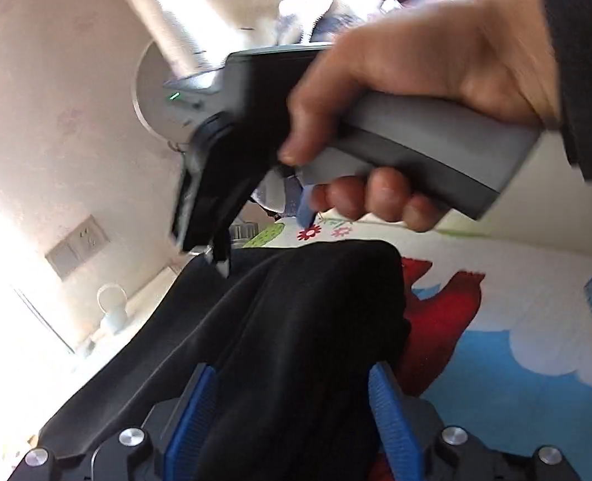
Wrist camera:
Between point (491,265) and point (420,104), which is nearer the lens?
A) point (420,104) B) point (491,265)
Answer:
A
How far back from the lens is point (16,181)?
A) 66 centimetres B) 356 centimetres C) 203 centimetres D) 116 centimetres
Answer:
A
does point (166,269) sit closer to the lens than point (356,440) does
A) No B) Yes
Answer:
A
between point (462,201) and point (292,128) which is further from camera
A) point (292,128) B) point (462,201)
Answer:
A
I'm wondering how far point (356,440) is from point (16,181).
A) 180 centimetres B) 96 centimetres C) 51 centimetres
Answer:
B
